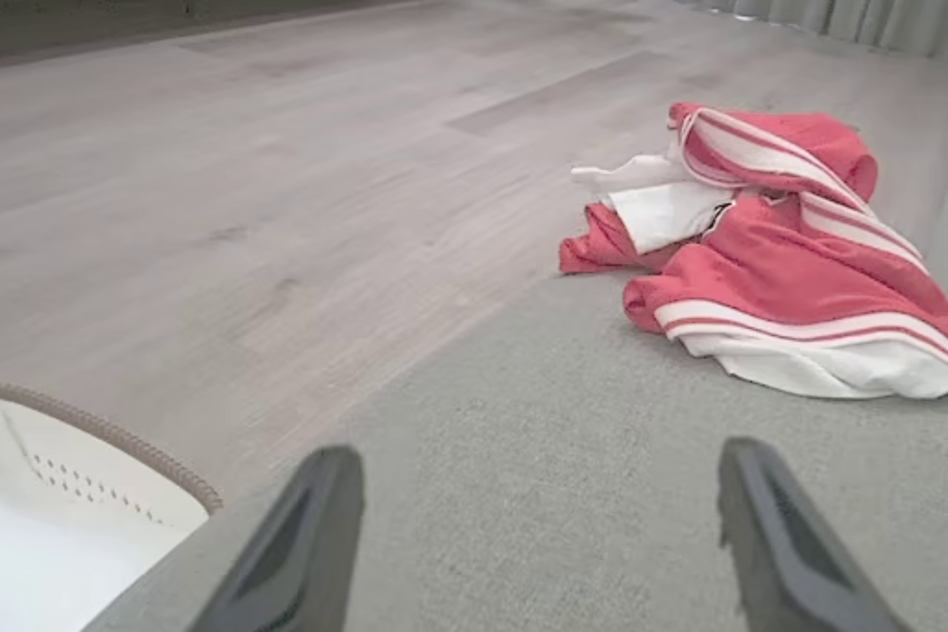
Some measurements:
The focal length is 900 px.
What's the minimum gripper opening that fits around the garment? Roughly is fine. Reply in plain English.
0.19 m
